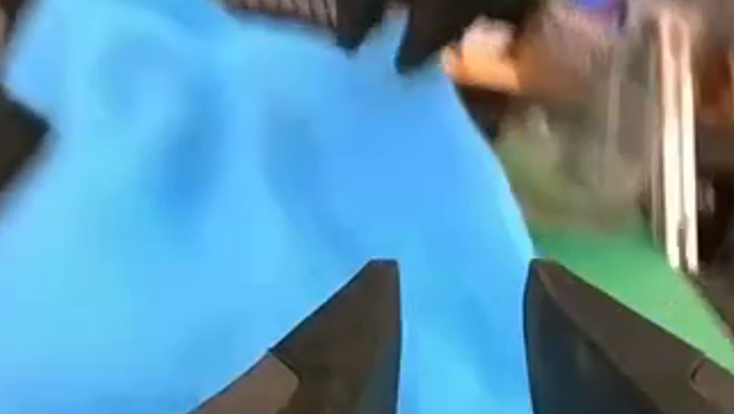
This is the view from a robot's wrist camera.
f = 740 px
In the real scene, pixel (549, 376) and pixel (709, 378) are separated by 1.2 inches, point to point.
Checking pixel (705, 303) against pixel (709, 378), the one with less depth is pixel (709, 378).
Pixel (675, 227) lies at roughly 16.4 inches from the camera.
